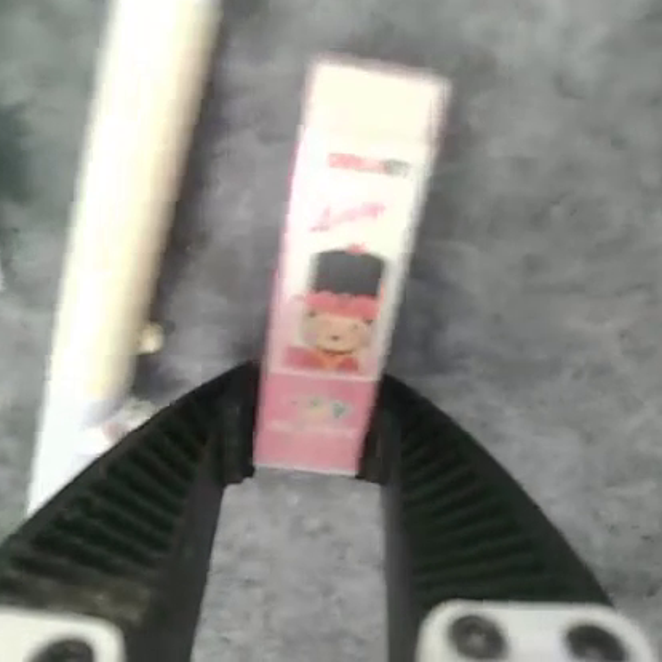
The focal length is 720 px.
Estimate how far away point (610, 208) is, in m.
0.106
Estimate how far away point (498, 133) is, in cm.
10.1
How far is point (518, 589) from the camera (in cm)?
8.3
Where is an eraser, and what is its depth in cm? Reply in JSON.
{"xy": [352, 248], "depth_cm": 9.2}
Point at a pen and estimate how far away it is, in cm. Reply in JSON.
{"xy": [146, 165], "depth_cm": 9.3}
